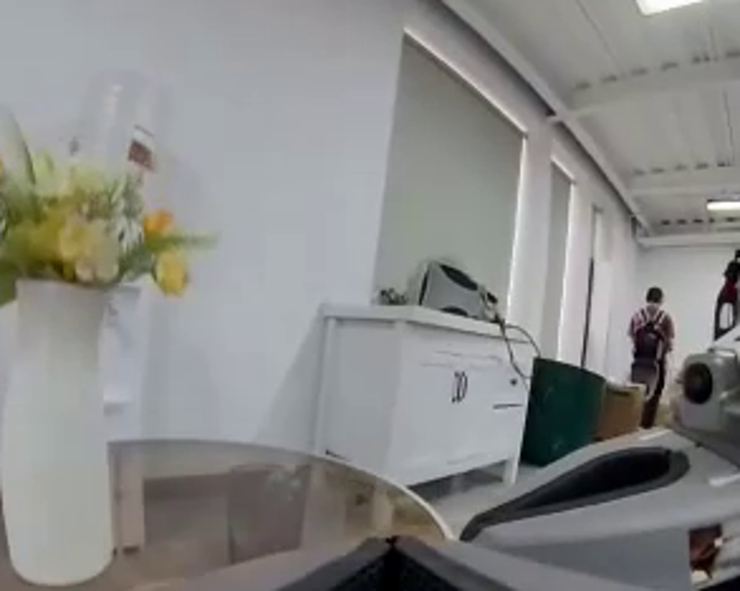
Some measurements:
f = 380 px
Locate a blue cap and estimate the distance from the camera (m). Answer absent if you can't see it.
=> absent
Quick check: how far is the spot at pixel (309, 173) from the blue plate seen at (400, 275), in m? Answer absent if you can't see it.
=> absent
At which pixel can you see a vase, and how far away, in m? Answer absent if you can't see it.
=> (54, 458), 0.23 m
